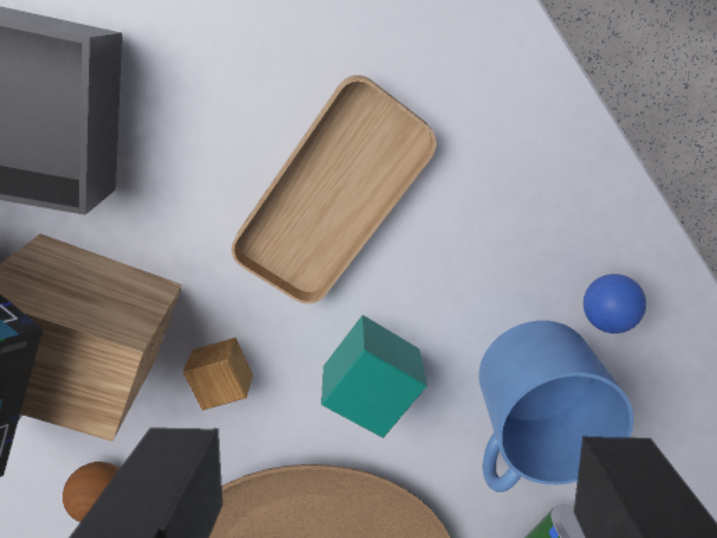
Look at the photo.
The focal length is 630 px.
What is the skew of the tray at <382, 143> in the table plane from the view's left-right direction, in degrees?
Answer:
About 54°
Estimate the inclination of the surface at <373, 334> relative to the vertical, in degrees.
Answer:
About 0°
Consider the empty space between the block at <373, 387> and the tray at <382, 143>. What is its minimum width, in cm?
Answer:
About 3.3 cm
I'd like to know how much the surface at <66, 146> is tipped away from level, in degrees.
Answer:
About 0°
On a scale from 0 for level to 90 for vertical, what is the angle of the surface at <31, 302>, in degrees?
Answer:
About 90°
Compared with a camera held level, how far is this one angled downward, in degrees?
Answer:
About 67°
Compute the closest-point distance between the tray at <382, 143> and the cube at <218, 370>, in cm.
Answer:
About 5.3 cm
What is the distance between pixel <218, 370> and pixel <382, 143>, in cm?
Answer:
About 17.8 cm
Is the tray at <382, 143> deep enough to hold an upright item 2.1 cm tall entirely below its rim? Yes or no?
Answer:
No
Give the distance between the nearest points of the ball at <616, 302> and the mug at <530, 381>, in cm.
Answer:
About 1.4 cm
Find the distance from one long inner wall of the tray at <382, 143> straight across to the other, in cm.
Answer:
About 6.4 cm
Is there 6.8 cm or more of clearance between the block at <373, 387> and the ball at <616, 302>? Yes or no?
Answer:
Yes
